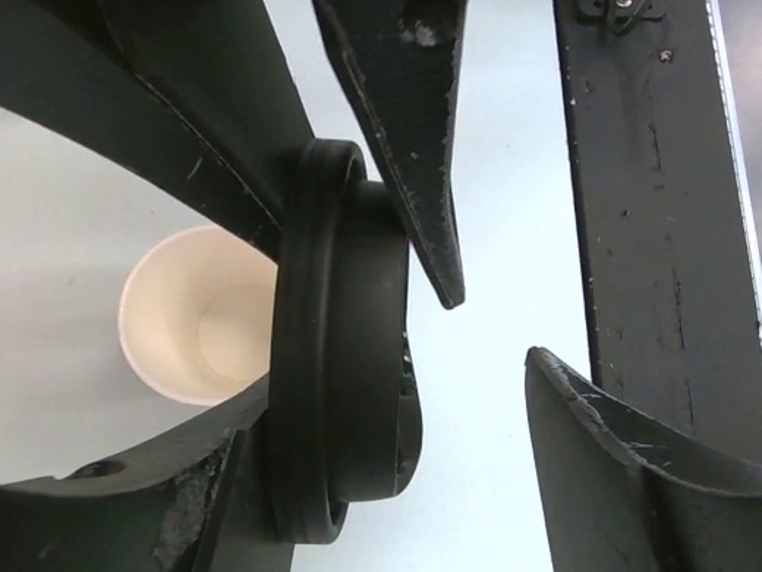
Query: Lateral offset direction of the paper cup at <195, 305> relative to the TCP: left or right?
Result: left
Query: please estimate depth for the paper cup at <195, 305>
(in millimeters)
Result: approx. 344 millimetres
